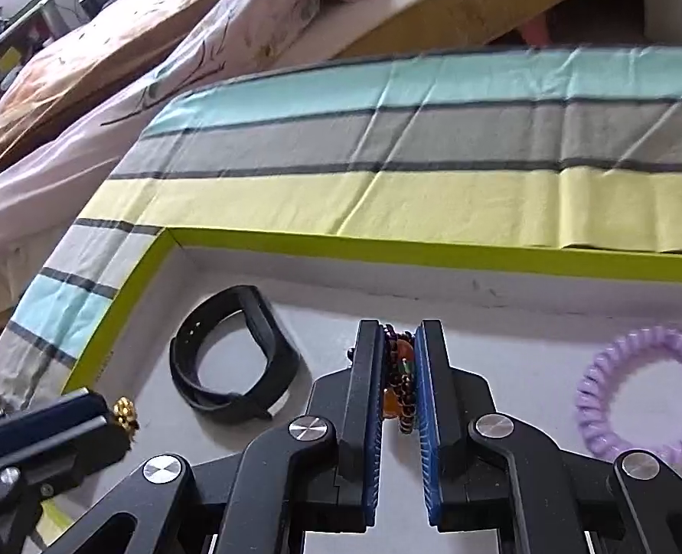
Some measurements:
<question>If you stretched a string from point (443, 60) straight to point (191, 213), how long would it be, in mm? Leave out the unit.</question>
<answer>194</answer>
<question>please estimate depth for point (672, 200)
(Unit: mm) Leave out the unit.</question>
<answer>165</answer>
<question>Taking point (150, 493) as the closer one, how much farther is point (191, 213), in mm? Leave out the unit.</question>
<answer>224</answer>
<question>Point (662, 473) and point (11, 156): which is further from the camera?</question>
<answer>point (11, 156)</answer>
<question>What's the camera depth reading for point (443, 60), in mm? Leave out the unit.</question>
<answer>284</answer>
